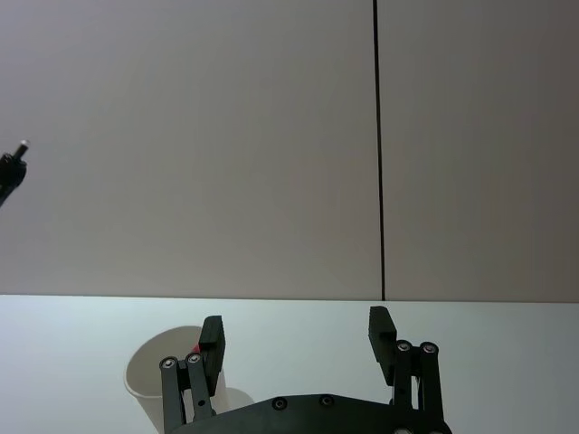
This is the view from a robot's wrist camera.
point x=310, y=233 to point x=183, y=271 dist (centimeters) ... 23.6
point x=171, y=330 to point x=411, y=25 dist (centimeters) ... 40.7
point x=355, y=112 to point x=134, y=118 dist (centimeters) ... 30.1
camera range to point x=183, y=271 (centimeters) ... 60.5
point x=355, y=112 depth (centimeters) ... 43.4
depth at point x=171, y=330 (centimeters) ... 35.9
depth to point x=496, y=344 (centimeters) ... 46.1
